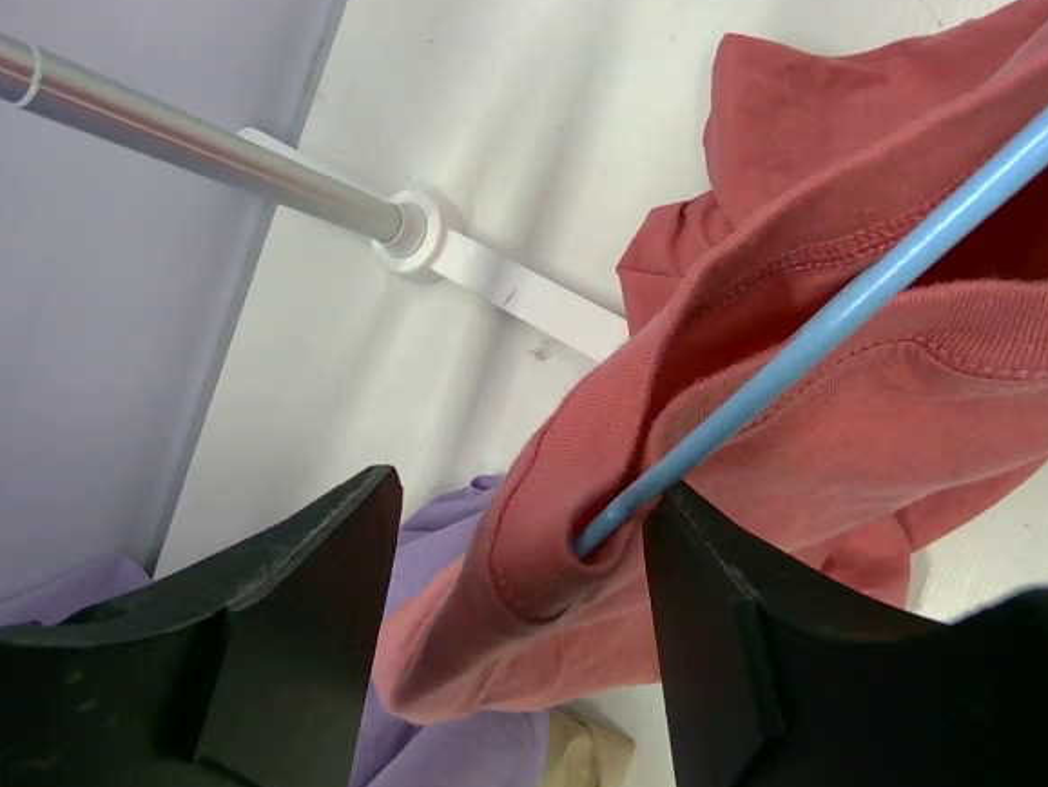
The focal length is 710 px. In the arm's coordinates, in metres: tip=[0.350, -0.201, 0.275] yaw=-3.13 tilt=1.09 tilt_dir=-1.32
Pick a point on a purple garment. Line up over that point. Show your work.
Purple garment: pixel (466, 773)
Where the gripper would land: (515, 484)
Gap right in the picture ≈ -0.092 m
Gap up in the picture ≈ -0.115 m
Picture right, in the arm's axes = (cos(yaw), sin(yaw)) = (cos(-3.13), sin(-3.13)) = (-1.000, -0.012)
Picture up, in the arm's axes = (-sin(yaw), cos(yaw)) = (0.012, -1.000)
Move = gap right × picture right + gap up × picture up = -0.092 × (-1.000, -0.012) + (-0.115) × (0.012, -1.000) = (0.091, 0.116) m
Goal = tip + move = (0.350, -0.201) + (0.091, 0.116) = (0.441, -0.085) m
Distance to move = √(0.091² + 0.116²) = 0.147 m
Lined up to begin with (within 0.02 m)? 0.147 ≥ 0.02, so no
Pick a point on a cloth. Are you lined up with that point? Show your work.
Cloth: pixel (994, 361)
Where the gripper would land: (515, 484)
Gap right in the picture ≈ 0.091 m
Gap up in the picture ≈ 0.023 m
Picture right, in the arm's axes = (cos(yaw), sin(yaw)) = (cos(-3.13), sin(-3.13)) = (-1.000, -0.012)
Picture up, in the arm's axes = (-sin(yaw), cos(yaw)) = (0.012, -1.000)
Move = gap right × picture right + gap up × picture up = 0.091 × (-1.000, -0.012) + 0.023 × (0.012, -1.000) = (-0.091, -0.024) m
Goal = tip + move = (0.350, -0.201) + (-0.091, -0.024) = (0.259, -0.225) m
Distance to move = √((-0.091)² + (-0.024)²) = 0.094 m
Lined up (within 0.02 m)? 0.094 ≥ 0.02, so no
